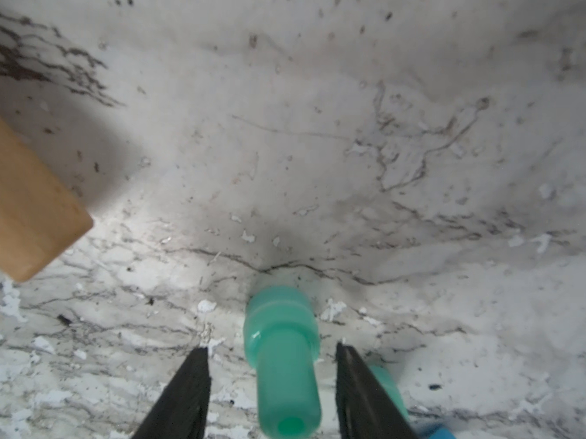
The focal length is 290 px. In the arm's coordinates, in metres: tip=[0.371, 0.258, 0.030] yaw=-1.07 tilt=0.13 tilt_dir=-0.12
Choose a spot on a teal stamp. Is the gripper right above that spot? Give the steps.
Teal stamp: at (281, 370)
Spot straight below the gripper: (266, 367)
Error right in the image ~ 0.003 m
Error up in the image ~ 0.008 m
Image right, in the arm's axes = (cos(yaw), sin(yaw)) = (cos(-1.07), sin(-1.07)) = (0.480, -0.877)
Image up, in the arm's axes = (-sin(yaw), cos(yaw)) = (0.877, 0.480)
Move = error right * image right + error up * image up = 0.003 * (0.480, -0.877) + 0.008 * (0.877, 0.480) = (0.008, 0.001) m
Goal = tip + move = (0.371, 0.258) + (0.008, 0.001) = (0.379, 0.259) m
Length of the move = sqrt(0.008**2 + 0.001**2) = 0.008 m
Lined up (within 0.02 m)? 0.008 < 0.02, so yes
